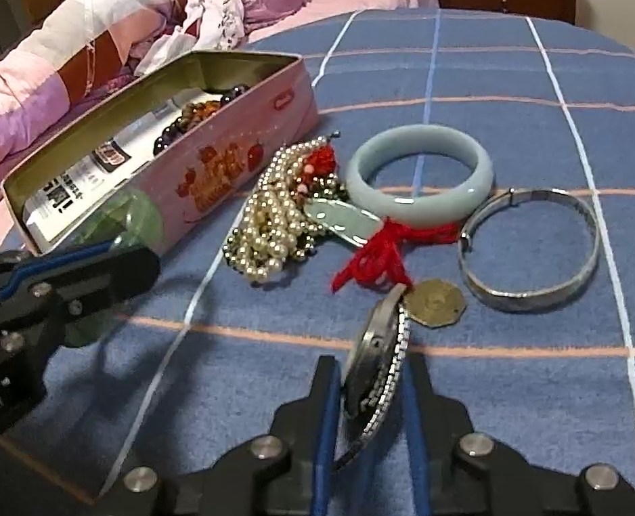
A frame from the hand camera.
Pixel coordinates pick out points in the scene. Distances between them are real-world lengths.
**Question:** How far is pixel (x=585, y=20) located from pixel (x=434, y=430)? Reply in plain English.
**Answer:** Between pixel (x=585, y=20) and pixel (x=434, y=430), the distance is 204.2 centimetres.

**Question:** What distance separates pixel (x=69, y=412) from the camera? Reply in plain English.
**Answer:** Along the camera's viewing axis, pixel (x=69, y=412) is 15.8 centimetres out.

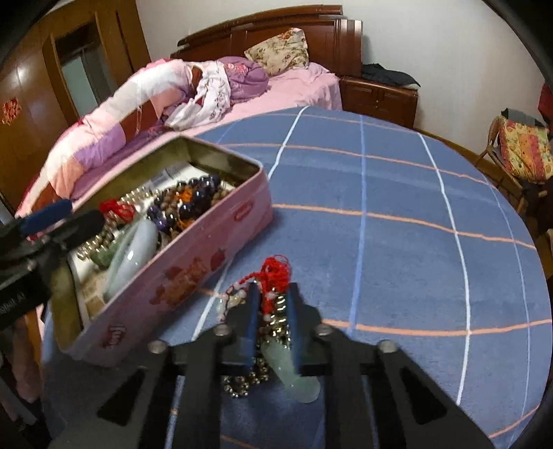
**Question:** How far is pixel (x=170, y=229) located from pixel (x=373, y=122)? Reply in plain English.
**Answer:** Between pixel (x=170, y=229) and pixel (x=373, y=122), the distance is 30.0 centimetres.

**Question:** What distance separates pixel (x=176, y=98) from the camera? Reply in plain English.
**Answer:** Along the camera's viewing axis, pixel (x=176, y=98) is 71.5 centimetres out.

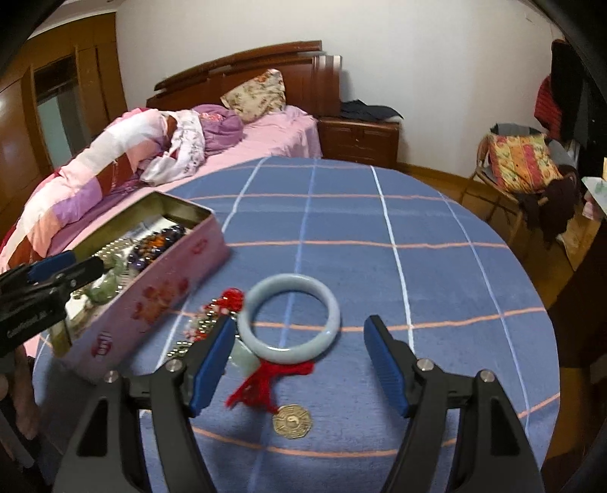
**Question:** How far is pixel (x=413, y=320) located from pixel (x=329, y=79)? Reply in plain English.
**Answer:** Between pixel (x=413, y=320) and pixel (x=329, y=79), the distance is 165.0 centimetres.

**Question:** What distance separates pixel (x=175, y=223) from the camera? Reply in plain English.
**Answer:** Along the camera's viewing axis, pixel (x=175, y=223) is 27.3 centimetres out.

